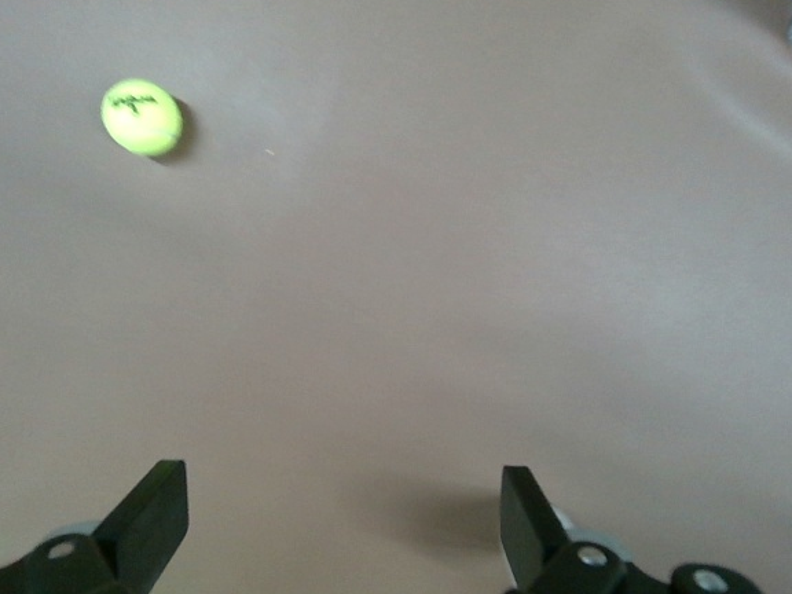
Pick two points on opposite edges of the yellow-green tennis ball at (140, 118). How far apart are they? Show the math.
True size ≈ 6.6 cm
Edges: (122, 146), (160, 89)
Size in pixels = √((160 - 122)² + (146 - 89)²) = 69 px
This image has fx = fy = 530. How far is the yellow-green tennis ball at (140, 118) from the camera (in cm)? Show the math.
Distance from the camera = focal length · true size / size in pixels = 530 · 6.6 / 69 = 50.7 cm
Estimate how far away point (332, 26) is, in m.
0.53
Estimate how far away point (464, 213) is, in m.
0.56
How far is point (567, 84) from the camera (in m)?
0.53
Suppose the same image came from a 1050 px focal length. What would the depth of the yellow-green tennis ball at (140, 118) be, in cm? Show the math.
Distance from the camera = focal length · true size / size in pixels = 1050 · 6.6 / 69 = 100.4 cm
